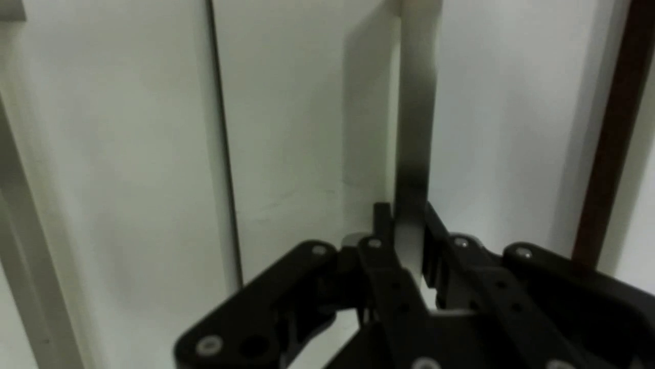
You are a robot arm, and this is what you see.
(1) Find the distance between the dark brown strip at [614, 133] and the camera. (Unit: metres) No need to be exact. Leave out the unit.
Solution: 0.16
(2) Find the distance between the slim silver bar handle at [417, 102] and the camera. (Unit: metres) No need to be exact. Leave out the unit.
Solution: 0.13
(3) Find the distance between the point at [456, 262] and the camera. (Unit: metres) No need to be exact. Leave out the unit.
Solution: 0.12
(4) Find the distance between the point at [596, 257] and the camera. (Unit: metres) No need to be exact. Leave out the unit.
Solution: 0.19
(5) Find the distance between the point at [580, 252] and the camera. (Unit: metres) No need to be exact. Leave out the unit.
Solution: 0.19
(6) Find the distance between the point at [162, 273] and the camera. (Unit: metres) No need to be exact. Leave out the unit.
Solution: 0.20
